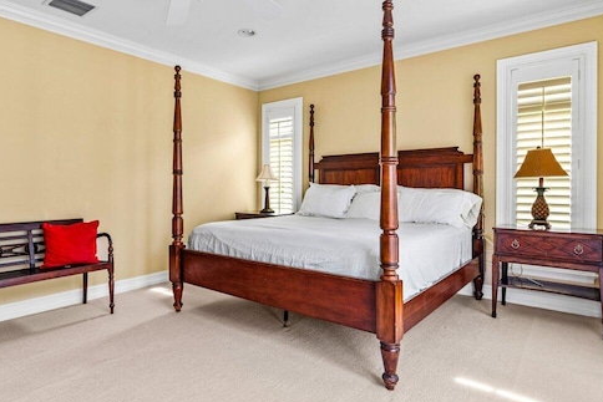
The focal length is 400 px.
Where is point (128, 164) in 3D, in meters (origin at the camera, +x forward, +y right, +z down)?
(4.26, -1.89, -0.39)

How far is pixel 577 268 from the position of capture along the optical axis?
10.3 ft

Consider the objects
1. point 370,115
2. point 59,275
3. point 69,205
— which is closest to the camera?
point 59,275

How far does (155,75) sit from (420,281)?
3.67 metres

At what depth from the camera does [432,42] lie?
437 cm

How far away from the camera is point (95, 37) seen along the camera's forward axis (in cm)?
393

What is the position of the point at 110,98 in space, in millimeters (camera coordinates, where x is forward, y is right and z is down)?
(4090, -2007, -1067)

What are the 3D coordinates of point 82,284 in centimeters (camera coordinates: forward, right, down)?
(380, -218, 83)

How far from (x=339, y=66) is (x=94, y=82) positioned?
2834 millimetres

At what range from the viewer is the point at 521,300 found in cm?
390

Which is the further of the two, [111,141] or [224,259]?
[111,141]

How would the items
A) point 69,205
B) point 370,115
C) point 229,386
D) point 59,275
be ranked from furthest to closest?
point 370,115
point 69,205
point 59,275
point 229,386

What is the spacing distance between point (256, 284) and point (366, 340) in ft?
3.00

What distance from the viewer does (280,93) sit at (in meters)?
5.73

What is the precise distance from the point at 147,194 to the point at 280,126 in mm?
2163

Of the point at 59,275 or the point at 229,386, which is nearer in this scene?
the point at 229,386

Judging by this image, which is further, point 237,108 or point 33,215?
point 237,108

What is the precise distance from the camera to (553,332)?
3.16 meters

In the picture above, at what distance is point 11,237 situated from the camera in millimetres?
3278

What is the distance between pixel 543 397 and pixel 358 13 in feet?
10.4

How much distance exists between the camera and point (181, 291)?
356 cm

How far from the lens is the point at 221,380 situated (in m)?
2.30

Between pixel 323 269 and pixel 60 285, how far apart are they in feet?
8.86
